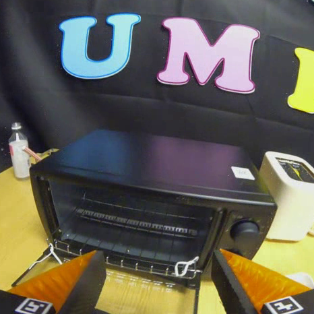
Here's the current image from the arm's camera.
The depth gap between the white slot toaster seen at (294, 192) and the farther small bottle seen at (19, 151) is 18.8 cm.
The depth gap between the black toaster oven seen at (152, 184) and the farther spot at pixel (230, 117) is 52.3 cm.
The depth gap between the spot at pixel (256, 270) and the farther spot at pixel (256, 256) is 25.2 cm.
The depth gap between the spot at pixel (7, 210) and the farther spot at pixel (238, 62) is 26.8 cm.
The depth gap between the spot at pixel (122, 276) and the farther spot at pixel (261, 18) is 31.3 cm.
